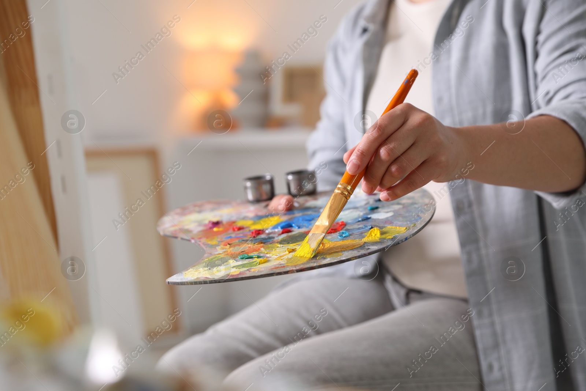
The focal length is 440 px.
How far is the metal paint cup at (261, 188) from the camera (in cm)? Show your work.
Edges: (244, 190), (274, 186)
True size ≈ 5.6 cm
Size in pixels = √((274 - 244)² + (190 - 186)²) = 30 px
Depth = focal length × true size / size in pixels = 440 × 5.6 / 30 = 82.1 cm
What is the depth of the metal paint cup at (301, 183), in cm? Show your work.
Edges: (286, 183), (316, 183)
True size ≈ 5.6 cm
Size in pixels = 316 - 286 = 30 px
Depth = focal length × true size / size in pixels = 440 × 5.6 / 30 = 82.1 cm
